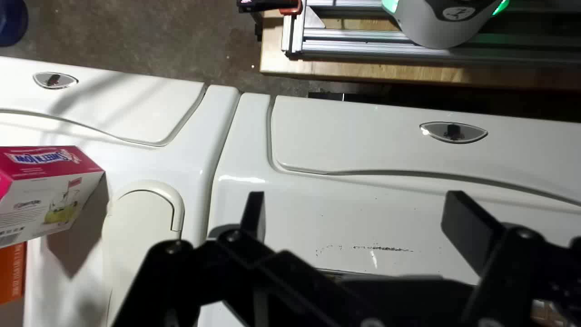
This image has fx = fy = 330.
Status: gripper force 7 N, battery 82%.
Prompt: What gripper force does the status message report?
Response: The status message reports a gripper force of 7 N.

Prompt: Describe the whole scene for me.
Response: A black gripper reaches in from the bottom, over two white, glossy surfaces that sit side by side and look like the tops of appliances. A printed box and part of an orange item are at the left edge. Beyond the white surfaces are a dull brownish floor and a wooden board with metal rails and a grey device on it.

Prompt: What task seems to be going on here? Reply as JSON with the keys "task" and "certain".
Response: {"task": "a gripper is held over white appliance-like surfaces, but the exact task is unclear", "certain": false}

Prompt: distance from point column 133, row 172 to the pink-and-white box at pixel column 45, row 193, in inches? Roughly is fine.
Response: 5 in.

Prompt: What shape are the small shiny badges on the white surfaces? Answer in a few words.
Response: Pointed ovals, like an eye

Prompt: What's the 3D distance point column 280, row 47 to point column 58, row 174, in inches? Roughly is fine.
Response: 16 in.

